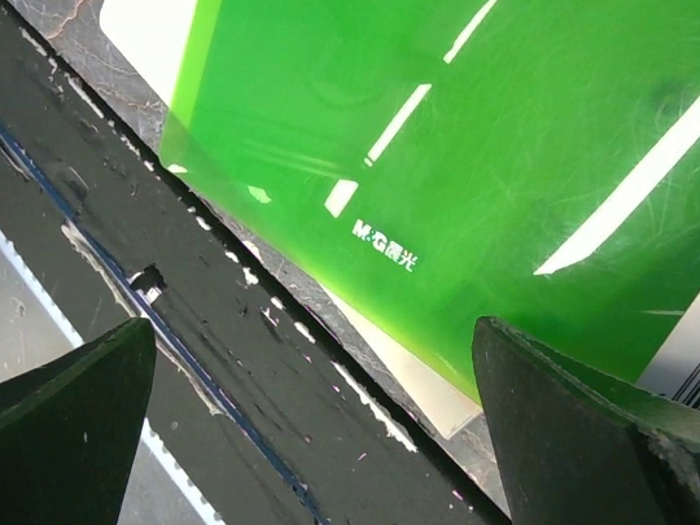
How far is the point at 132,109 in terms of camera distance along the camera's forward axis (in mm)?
254

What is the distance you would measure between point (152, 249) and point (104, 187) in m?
0.044

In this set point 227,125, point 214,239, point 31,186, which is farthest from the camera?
point 31,186

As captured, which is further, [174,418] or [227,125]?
[174,418]

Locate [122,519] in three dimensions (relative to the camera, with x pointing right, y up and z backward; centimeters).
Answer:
(-13.1, -14.8, -31.5)

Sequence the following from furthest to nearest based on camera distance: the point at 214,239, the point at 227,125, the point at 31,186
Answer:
the point at 31,186 → the point at 214,239 → the point at 227,125

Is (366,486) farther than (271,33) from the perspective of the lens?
Yes

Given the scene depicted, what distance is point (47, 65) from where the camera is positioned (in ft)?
0.920

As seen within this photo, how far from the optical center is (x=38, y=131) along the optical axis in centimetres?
29.5

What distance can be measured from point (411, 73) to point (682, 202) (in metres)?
0.081

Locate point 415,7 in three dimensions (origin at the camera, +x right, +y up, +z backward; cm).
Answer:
(1.9, 7.6, -16.7)

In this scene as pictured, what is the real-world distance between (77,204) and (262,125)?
14.2cm

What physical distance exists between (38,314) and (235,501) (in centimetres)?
16.6

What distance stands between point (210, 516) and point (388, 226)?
18.5 centimetres

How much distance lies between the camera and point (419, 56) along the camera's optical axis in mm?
168

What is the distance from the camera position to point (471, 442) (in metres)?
0.195

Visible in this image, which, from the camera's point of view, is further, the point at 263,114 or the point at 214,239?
the point at 214,239

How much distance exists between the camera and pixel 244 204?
0.213 meters

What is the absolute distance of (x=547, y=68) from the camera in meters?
0.148

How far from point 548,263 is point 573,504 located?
0.245ft

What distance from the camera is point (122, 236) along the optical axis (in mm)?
273

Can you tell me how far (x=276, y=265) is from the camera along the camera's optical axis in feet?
0.744

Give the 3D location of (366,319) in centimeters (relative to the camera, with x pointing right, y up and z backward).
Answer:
(0.5, -1.9, -19.1)
